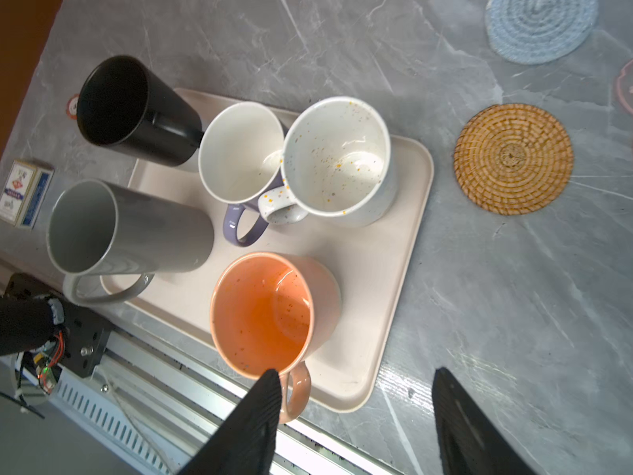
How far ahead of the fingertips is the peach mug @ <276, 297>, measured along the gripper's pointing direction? I'd say 6.7 inches.
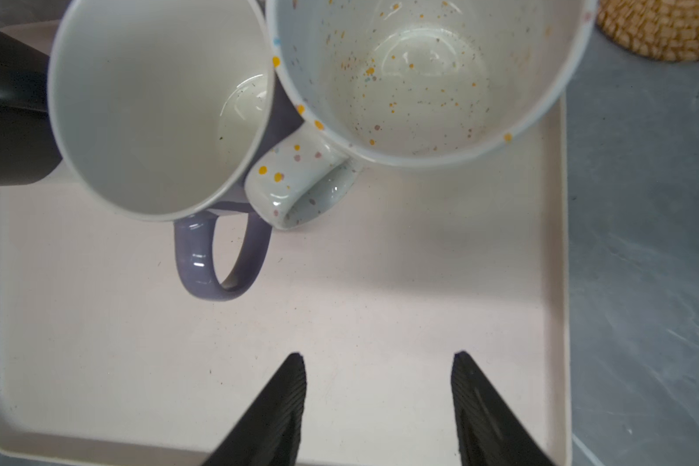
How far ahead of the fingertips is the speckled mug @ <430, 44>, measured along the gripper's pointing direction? I'd say 5.1 inches.
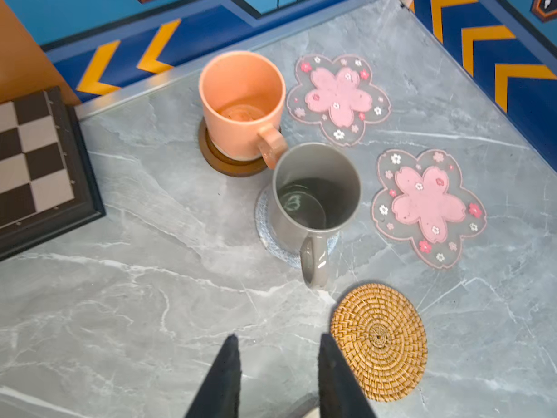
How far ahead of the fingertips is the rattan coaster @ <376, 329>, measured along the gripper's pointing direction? I'd say 6.6 inches.
